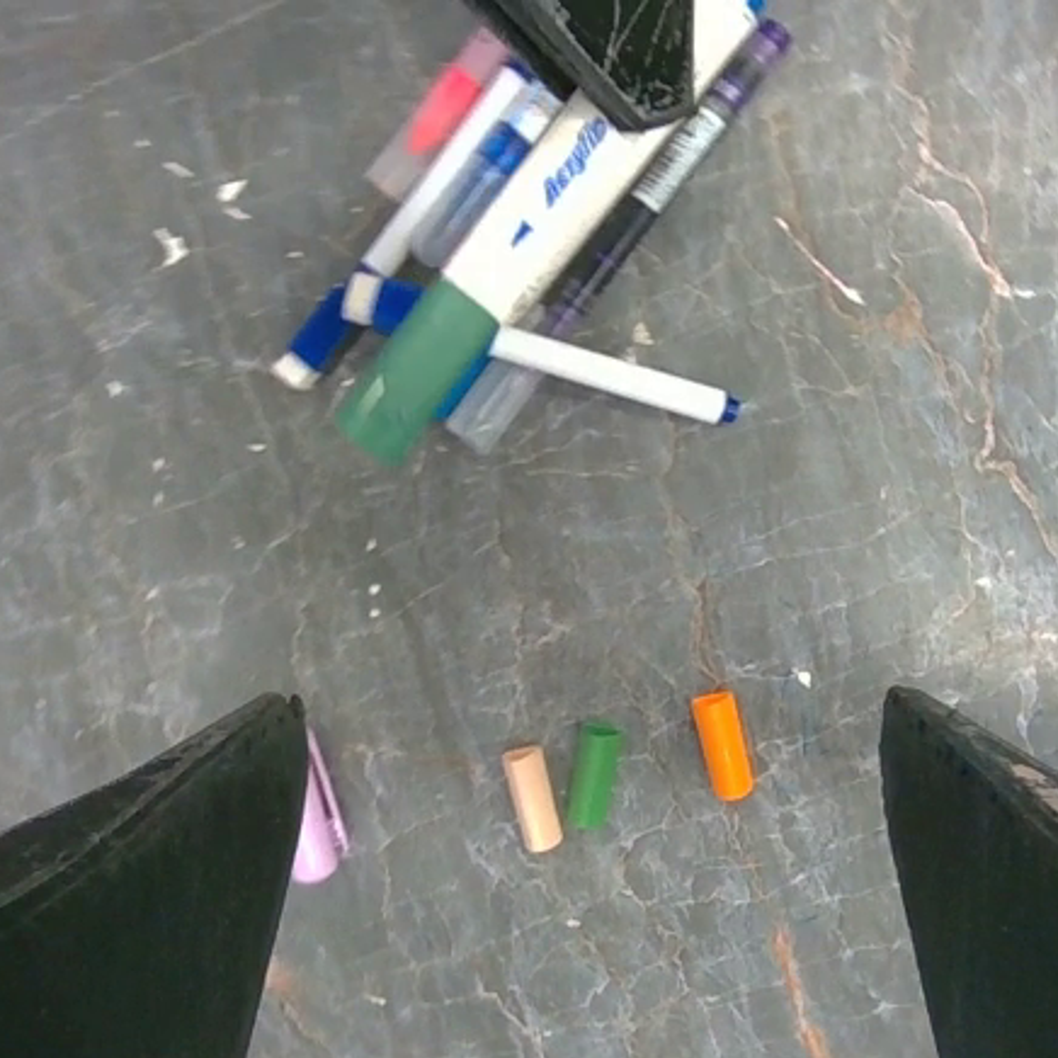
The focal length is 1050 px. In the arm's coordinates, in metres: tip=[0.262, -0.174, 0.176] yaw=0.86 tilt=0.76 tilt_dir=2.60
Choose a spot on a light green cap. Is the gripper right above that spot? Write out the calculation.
Light green cap: at (447, 328)
Spot straight below the gripper: (680, 576)
Gap right in the image ≈ -0.026 m
Gap up in the image ≈ 0.057 m
Image right, in the arm's axes = (cos(yaw), sin(yaw)) = (cos(0.86), sin(0.86)) = (0.652, 0.758)
Image up, in the arm's axes = (-sin(yaw), cos(yaw)) = (-0.758, 0.652)
Move = gap right · image right + gap up · image up = -0.026 · (0.652, 0.758) + 0.057 · (-0.758, 0.652) = (-0.060, 0.017) m
New position = tip + move = (0.262, -0.174) + (-0.060, 0.017) = (0.202, -0.157) m
Length of the move = √((-0.060)² + 0.017²) = 0.062 m
Lined up (within 0.02 m)? 0.062 ≥ 0.02, so no
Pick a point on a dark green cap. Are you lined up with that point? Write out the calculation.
Dark green cap: at (598, 753)
Spot straight below the gripper: (680, 576)
Gap right in the image ≈ -0.022 m
Gap up in the image ≈ -0.052 m
Image right, in the arm's axes = (cos(yaw), sin(yaw)) = (cos(0.86), sin(0.86)) = (0.652, 0.758)
Image up, in the arm's axes = (-sin(yaw), cos(yaw)) = (-0.758, 0.652)
Move = gap right · image right + gap up · image up = -0.022 · (0.652, 0.758) + (-0.052) · (-0.758, 0.652) = (0.025, -0.051) m
New position = tip + move = (0.262, -0.174) + (0.025, -0.051) = (0.287, -0.225) m
Length of the move = √(0.025² + (-0.051)²) = 0.057 m
Lined up (within 0.02 m)? 0.057 ≥ 0.02, so no
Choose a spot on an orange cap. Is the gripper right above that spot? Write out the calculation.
Orange cap: at (719, 726)
Spot straight below the gripper: (680, 576)
Gap right in the image ≈ 0.012 m
Gap up in the image ≈ -0.043 m
Image right, in the arm's axes = (cos(yaw), sin(yaw)) = (cos(0.86), sin(0.86)) = (0.652, 0.758)
Image up, in the arm's axes = (-sin(yaw), cos(yaw)) = (-0.758, 0.652)
Move = gap right · image right + gap up · image up = 0.012 · (0.652, 0.758) + (-0.043) · (-0.758, 0.652) = (0.040, -0.019) m
New position = tip + move = (0.262, -0.174) + (0.040, -0.019) = (0.302, -0.193) m
Length of the move = √(0.040² + (-0.019)²) = 0.044 m
Lined up (within 0.02 m)? 0.044 ≥ 0.02, so no
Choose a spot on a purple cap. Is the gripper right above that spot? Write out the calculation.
Purple cap: at (326, 843)
Spot straight below the gripper: (680, 576)
Gap right in the image ≈ -0.105 m
Gap up in the image ≈ -0.081 m
Image right, in the arm's axes = (cos(yaw), sin(yaw)) = (cos(0.86), sin(0.86)) = (0.652, 0.758)
Image up, in the arm's axes = (-sin(yaw), cos(yaw)) = (-0.758, 0.652)
Move = gap right · image right + gap up · image up = -0.105 · (0.652, 0.758) + (-0.081) · (-0.758, 0.652) = (-0.007, -0.132) m
New position = tip + move = (0.262, -0.174) + (-0.007, -0.132) = (0.255, -0.306) m
Length of the move = √((-0.007)² + (-0.132)²) = 0.132 m
Lined up (within 0.02 m)? 0.132 ≥ 0.02, so no
